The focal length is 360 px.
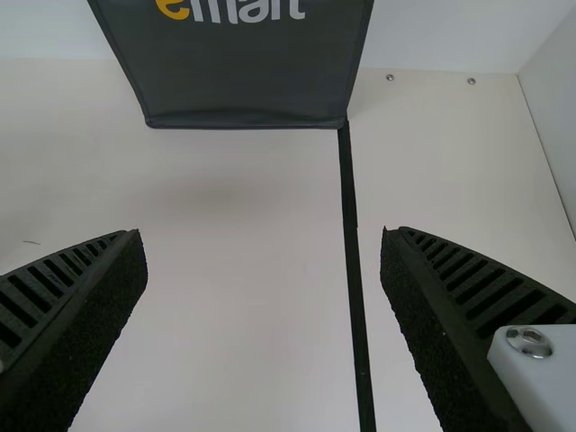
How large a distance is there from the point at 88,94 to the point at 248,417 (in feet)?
1.684

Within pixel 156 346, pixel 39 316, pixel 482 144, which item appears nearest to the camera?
pixel 39 316

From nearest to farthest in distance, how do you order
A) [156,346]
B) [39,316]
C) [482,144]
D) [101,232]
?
[39,316] < [156,346] < [101,232] < [482,144]

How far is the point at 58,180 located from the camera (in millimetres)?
481

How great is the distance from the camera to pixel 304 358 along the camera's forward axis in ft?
1.312

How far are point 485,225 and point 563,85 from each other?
0.240m

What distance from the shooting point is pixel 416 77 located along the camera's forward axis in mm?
591

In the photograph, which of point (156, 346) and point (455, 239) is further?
point (455, 239)

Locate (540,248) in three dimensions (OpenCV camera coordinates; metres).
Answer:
(0.339, 0.045, 0.472)

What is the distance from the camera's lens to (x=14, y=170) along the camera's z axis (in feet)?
1.586

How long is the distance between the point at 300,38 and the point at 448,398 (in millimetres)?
392

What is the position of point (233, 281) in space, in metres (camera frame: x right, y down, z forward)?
(-0.068, 0.080, 0.433)

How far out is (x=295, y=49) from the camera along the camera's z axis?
0.401 m

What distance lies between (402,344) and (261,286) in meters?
0.180

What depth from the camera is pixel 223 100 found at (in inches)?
18.69

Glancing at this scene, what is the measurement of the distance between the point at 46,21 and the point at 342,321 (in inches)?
23.56

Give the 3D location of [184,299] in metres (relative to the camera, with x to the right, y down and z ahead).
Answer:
(-0.125, 0.100, 0.421)

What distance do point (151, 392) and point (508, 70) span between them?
721 mm

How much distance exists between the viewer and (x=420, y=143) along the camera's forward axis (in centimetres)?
53.4

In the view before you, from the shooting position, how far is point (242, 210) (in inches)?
18.66

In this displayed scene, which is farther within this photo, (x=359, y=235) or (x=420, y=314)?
(x=359, y=235)

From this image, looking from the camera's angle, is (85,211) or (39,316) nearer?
(39,316)

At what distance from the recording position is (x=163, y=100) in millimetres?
478
